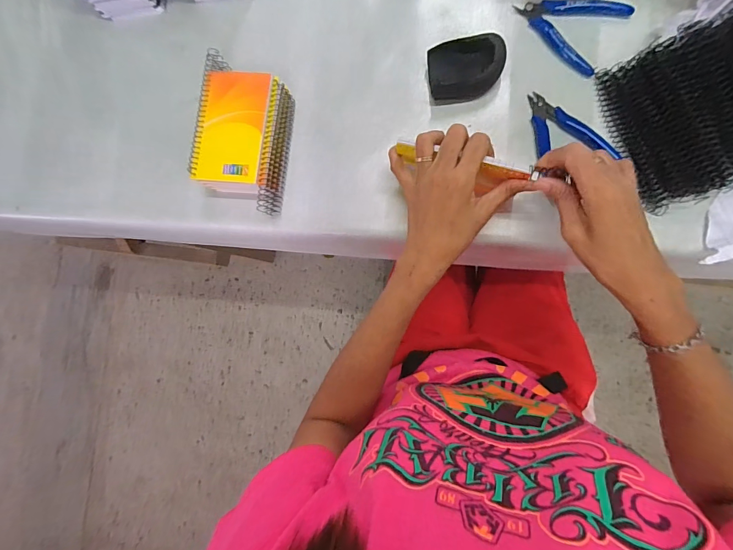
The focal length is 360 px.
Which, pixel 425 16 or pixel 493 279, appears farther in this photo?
pixel 493 279

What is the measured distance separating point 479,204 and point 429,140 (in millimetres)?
78

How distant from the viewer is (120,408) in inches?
47.23

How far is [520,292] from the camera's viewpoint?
1.950 ft

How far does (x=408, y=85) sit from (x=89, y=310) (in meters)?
1.354

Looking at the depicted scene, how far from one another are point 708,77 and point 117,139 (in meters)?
0.671

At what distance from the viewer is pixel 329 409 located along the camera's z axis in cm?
38.0

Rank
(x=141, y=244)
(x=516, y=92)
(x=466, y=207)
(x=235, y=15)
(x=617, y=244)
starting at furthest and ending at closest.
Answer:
(x=141, y=244) > (x=235, y=15) > (x=516, y=92) > (x=466, y=207) > (x=617, y=244)

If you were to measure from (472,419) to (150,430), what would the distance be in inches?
49.95

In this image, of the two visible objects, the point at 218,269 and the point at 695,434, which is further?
the point at 218,269

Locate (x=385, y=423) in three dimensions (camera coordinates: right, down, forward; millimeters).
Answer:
(16, 124, 304)

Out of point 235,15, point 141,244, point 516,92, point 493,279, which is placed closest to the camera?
point 516,92

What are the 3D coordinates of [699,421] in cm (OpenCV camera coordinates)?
(27.4, 12.1, 29.8)

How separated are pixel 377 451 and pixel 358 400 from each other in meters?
0.096

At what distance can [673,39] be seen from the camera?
0.361 meters

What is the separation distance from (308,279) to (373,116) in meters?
0.838

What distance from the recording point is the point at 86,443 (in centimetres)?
121.8

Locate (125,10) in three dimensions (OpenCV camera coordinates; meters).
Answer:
(-0.323, -0.354, 0.485)

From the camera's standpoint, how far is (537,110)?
41.1 cm

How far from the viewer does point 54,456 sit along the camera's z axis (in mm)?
1266

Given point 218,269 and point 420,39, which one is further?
point 218,269

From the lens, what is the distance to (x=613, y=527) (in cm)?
21.2

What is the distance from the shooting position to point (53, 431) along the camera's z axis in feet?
4.112
